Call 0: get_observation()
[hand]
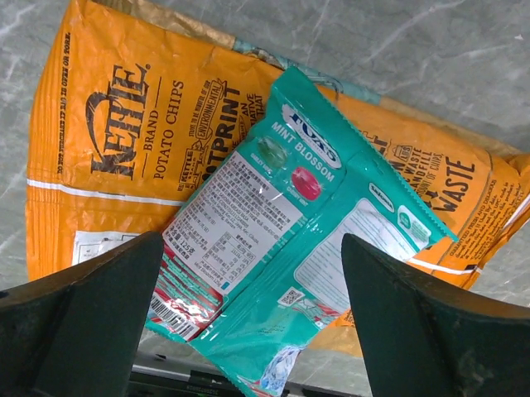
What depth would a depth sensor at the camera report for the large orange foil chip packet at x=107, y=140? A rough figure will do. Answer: 152 mm
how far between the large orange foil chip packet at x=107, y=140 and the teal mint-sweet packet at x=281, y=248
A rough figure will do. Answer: 100 mm
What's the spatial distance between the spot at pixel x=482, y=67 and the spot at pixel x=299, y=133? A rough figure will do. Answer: 122 mm
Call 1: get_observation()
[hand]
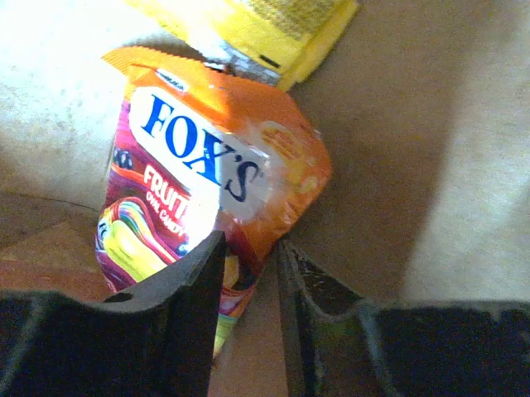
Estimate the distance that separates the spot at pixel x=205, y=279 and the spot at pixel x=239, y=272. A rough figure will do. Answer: 40 mm
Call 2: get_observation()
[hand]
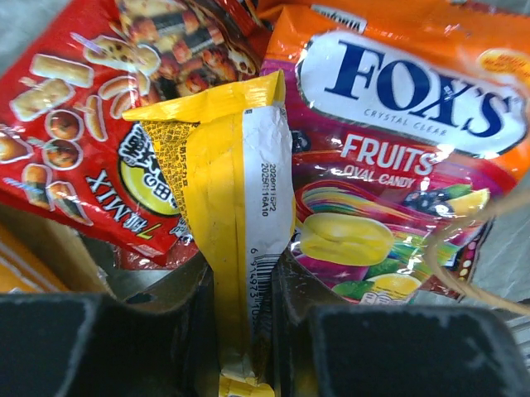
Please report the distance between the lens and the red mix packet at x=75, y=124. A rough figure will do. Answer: 123 mm
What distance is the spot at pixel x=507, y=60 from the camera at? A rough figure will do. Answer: 128 mm
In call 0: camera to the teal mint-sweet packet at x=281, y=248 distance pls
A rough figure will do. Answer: 169 mm
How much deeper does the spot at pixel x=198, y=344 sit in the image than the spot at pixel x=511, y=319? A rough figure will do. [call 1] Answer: 52 mm
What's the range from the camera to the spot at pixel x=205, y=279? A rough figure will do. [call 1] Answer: 95 mm
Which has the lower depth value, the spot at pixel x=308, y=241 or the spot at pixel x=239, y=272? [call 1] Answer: The spot at pixel x=239, y=272
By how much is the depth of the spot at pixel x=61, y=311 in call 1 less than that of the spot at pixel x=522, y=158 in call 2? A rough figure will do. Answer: 104 mm
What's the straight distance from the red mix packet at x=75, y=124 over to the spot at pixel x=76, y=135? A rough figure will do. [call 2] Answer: 4 mm
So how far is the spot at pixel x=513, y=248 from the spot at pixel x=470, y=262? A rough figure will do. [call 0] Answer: 93 mm
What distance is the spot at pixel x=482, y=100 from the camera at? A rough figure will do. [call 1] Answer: 112 mm
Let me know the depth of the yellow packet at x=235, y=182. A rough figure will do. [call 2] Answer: 97 mm
